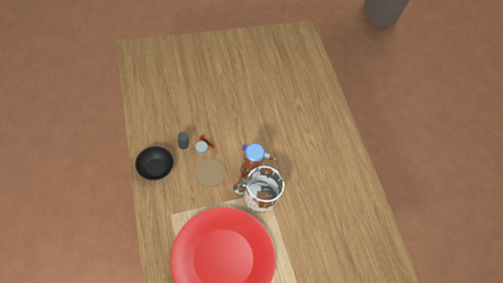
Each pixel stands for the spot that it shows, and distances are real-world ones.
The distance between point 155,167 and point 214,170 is 168 mm.
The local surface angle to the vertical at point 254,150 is 90 deg.
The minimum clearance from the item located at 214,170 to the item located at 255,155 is 42 mm.
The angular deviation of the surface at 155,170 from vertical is 90 deg.
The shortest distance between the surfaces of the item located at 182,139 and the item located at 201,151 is 22 mm.
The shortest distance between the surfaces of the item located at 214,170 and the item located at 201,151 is 18 mm.
